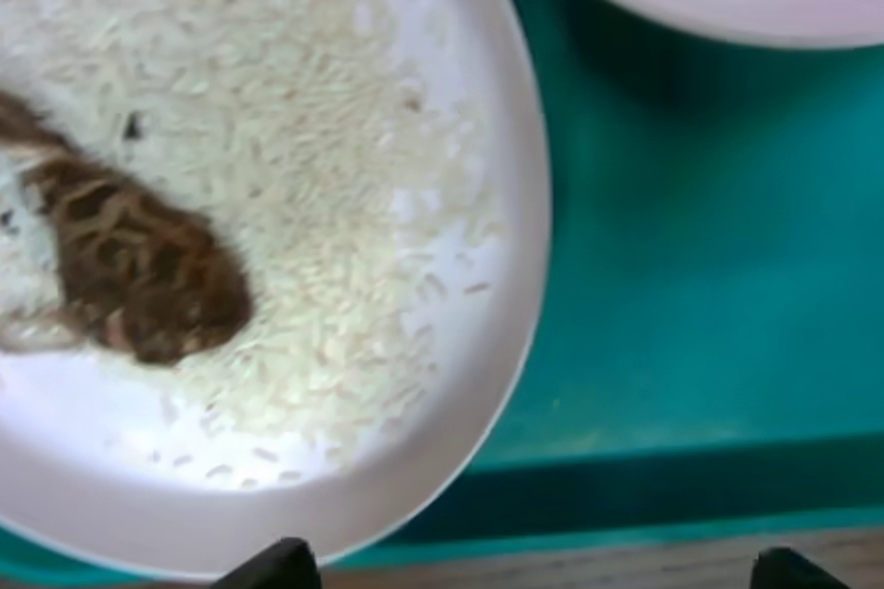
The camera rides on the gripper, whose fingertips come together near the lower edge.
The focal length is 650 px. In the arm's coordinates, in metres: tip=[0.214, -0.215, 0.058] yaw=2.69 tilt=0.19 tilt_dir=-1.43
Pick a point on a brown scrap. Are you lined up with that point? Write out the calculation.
Brown scrap: pixel (140, 267)
Going straight down, the gripper lands at: (561, 416)
Error right in the image ≈ -0.080 m
Error up in the image ≈ 0.038 m
Image right, in the arm's axes = (cos(yaw), sin(yaw)) = (cos(2.69), sin(2.69)) = (-0.900, 0.436)
Image up, in the arm's axes = (-sin(yaw), cos(yaw)) = (-0.436, -0.900)
Move = error right × image right + error up × image up = -0.080 × (-0.900, 0.436) + 0.038 × (-0.436, -0.900) = (0.055, -0.069) m
Goal = tip + move = (0.214, -0.215) + (0.055, -0.069) = (0.269, -0.284) m
Length of the move = √(0.055² + (-0.069)²) = 0.088 m
Lined up (within 0.02 m)? 0.088 ≥ 0.02, so no
